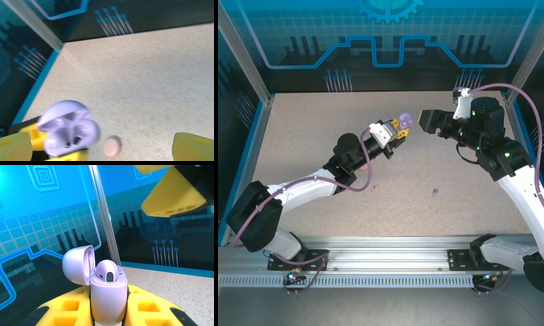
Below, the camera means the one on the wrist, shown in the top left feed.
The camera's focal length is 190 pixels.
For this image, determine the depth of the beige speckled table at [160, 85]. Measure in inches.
21.2in
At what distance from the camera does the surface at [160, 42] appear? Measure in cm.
62.5cm
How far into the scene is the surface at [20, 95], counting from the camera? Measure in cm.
83.3cm
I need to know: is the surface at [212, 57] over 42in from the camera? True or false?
false
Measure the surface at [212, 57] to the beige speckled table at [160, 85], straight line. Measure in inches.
6.0in
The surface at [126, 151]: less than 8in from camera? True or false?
false
